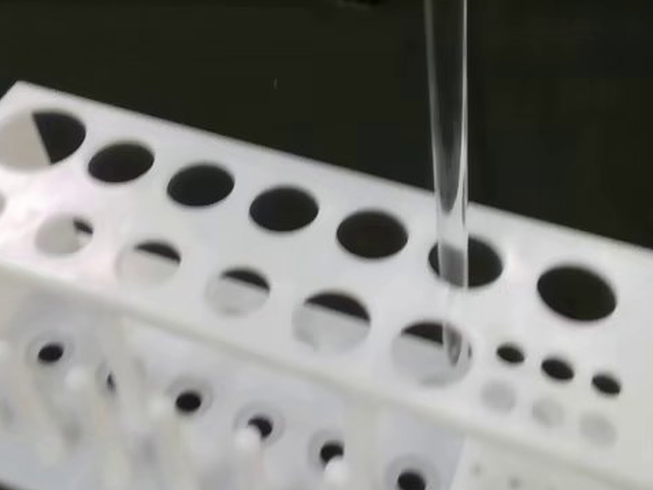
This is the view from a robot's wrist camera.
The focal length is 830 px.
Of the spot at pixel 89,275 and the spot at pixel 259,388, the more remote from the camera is the spot at pixel 259,388.
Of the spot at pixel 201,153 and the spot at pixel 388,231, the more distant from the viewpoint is the spot at pixel 388,231.
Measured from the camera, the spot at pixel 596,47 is 17.1in away.
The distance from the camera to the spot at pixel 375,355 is 8.6in.
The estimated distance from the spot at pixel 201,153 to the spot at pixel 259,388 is 3.7in.
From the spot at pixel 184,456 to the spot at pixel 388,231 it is 5.7in.
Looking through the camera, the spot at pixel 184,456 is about 10.0in away.
